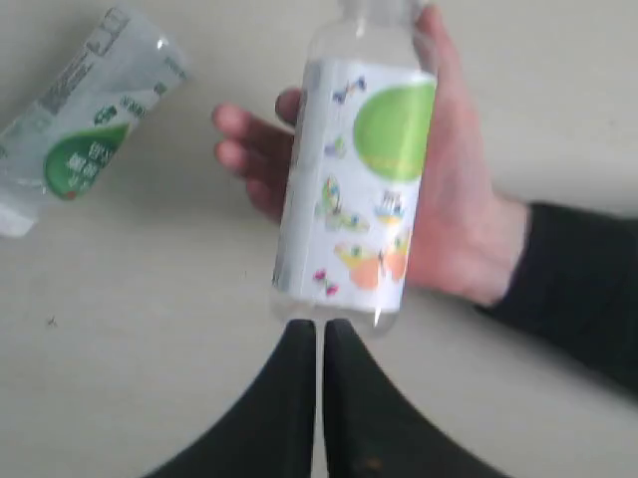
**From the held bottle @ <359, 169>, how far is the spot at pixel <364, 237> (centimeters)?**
2.6 cm

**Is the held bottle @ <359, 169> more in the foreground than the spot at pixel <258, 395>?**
No

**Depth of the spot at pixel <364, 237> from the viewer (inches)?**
7.3 in

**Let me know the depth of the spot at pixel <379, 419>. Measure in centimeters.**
7.5 cm

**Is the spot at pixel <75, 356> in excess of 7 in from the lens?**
Yes

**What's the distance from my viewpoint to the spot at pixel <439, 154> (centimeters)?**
23.8 cm

